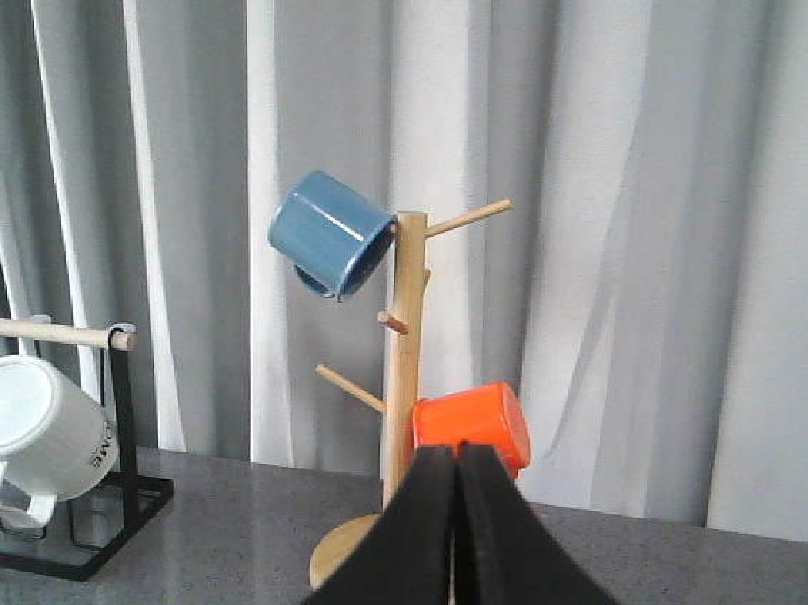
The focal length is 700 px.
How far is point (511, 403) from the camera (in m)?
0.527
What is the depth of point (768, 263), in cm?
57.5
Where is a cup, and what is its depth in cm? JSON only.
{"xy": [329, 229], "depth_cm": 47.9}
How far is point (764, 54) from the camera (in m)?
0.552
